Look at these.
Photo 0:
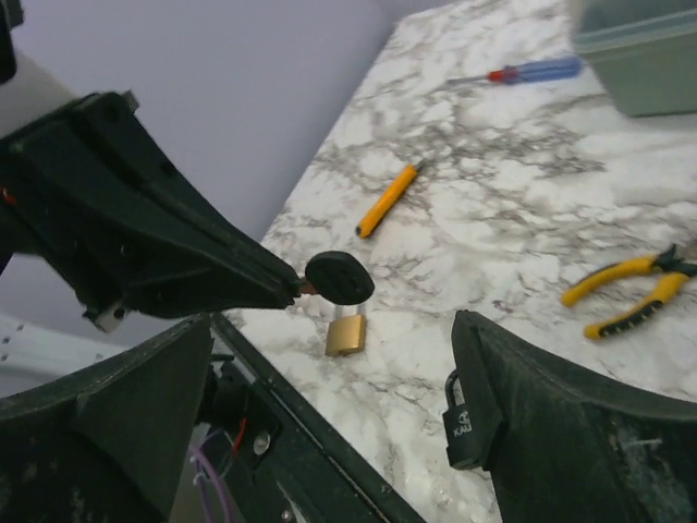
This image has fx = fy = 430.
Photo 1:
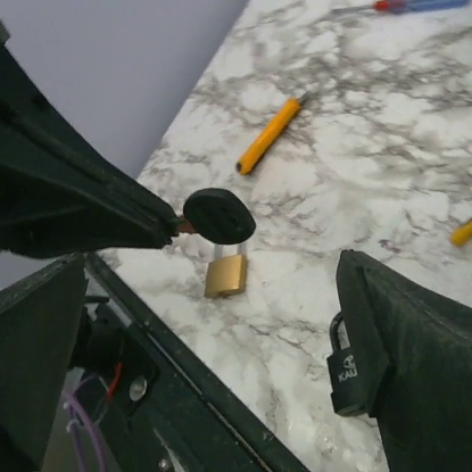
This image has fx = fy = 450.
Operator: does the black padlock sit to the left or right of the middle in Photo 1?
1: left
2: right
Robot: 2: right
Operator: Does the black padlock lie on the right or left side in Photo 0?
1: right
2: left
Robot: 1: right
